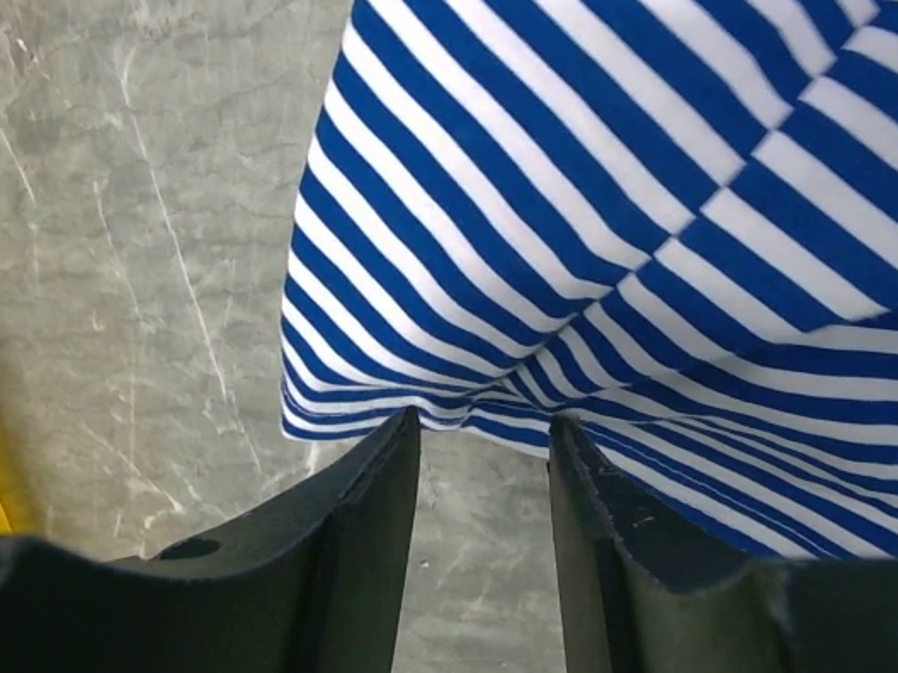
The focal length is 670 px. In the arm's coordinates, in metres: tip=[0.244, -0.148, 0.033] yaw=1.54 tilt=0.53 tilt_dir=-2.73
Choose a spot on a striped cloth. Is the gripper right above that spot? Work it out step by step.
Striped cloth: at (706, 196)
Where the gripper would land: (496, 406)
Offset right in the picture ≈ 0.041 m
Offset up in the picture ≈ 0.058 m
Picture right, in the arm's axes = (cos(yaw), sin(yaw)) = (cos(1.54), sin(1.54)) = (0.031, 1.000)
Picture up, in the arm's axes = (-sin(yaw), cos(yaw)) = (-1.000, 0.031)
Move = offset right · picture right + offset up · picture up = 0.041 · (0.031, 1.000) + 0.058 · (-1.000, 0.031) = (-0.057, 0.043) m
Target = tip + move = (0.244, -0.148) + (-0.057, 0.043) = (0.187, -0.105) m
Distance to move = √((-0.057)² + 0.043²) = 0.071 m
Lined up (within 0.02 m)? 0.071 ≥ 0.02, so no
